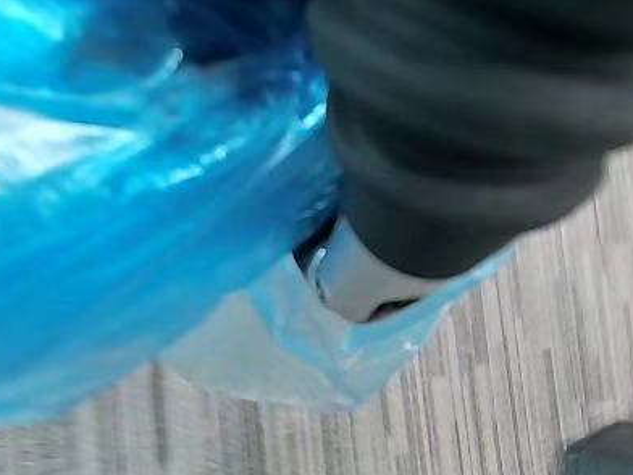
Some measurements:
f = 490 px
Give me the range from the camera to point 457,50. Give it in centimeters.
7.0
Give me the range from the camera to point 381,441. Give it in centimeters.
73.0
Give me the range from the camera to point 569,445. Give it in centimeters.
99.5
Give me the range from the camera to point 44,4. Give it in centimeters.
9.2
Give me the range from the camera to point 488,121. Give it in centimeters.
7.3
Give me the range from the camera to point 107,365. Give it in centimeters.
14.2
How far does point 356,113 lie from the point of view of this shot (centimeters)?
8.3
